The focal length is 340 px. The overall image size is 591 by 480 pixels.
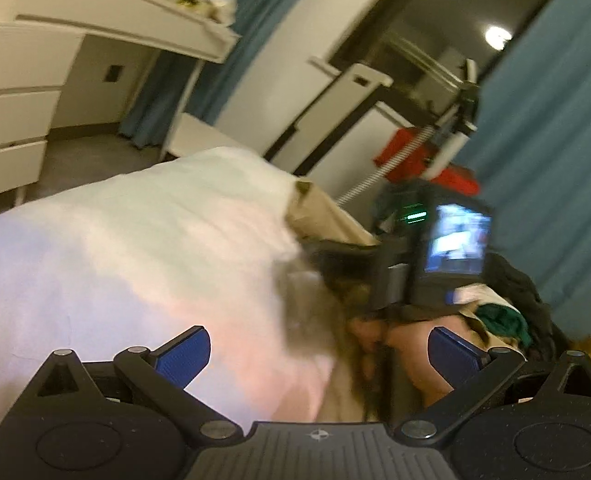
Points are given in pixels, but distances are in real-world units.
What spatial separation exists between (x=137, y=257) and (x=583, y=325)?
6.853 feet

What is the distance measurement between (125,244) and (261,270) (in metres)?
0.127

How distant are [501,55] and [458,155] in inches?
24.68

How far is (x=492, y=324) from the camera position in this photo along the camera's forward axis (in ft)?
3.485

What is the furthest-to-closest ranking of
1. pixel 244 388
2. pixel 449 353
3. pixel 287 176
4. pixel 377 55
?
1. pixel 377 55
2. pixel 287 176
3. pixel 244 388
4. pixel 449 353

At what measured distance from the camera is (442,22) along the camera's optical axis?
133.1cm

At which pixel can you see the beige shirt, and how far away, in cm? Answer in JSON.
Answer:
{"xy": [317, 212], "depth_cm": 44.0}

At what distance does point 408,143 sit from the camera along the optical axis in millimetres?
1088

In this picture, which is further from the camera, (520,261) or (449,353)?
(520,261)

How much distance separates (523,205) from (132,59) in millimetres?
1987

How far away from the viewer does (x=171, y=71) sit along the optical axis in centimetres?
149.0

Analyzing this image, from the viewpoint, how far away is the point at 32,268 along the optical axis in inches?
6.42

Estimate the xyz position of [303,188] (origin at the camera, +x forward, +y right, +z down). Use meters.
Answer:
(0.478, 0.011, -0.073)

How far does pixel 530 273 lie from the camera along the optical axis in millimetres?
1383

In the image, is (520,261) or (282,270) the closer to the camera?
(282,270)

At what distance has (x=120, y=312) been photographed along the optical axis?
0.183 m

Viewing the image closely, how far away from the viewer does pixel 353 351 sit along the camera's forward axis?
30.1cm

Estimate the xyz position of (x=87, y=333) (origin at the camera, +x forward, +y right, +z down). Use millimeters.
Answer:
(158, -116, 51)
